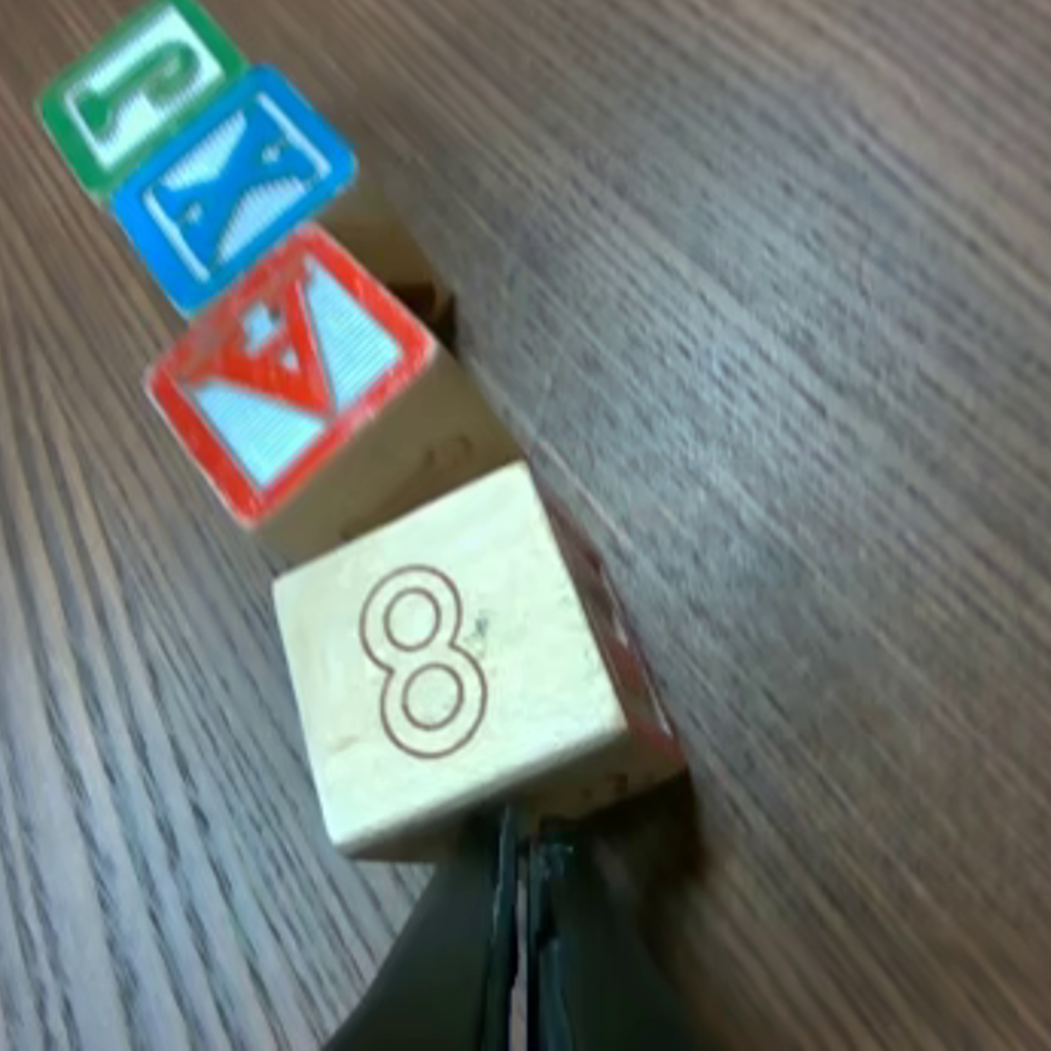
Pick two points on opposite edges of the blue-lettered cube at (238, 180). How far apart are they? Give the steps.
Actual size: about 2.9 cm
Edge pixels: (147, 261), (314, 114)
Size in the image = sqrt((314 - 147)^2 + (261 - 114)^2) = 222 px
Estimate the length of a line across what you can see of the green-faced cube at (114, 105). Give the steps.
Actual size: about 2.9 cm
Edge pixels: (62, 154), (208, 21)
Size in the image = sqrt((208 - 62)^2 + (154 - 21)^2) = 197 px
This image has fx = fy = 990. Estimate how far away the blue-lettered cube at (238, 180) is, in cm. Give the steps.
Depth = focal length * actual size / size in the image = 990 * 2.9 / 222 = 12.9 cm
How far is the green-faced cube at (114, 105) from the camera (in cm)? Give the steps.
Depth = focal length * actual size / size in the image = 990 * 2.9 / 197 = 14.6 cm
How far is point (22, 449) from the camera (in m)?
0.168
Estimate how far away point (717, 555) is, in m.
0.119
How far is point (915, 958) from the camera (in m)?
0.097
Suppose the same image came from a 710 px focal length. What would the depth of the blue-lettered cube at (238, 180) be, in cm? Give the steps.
Depth = focal length * actual size / size in the image = 710 * 2.9 / 222 = 9.3 cm
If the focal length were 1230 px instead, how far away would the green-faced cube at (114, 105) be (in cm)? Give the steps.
Depth = focal length * actual size / size in the image = 1230 * 2.9 / 197 = 18.1 cm
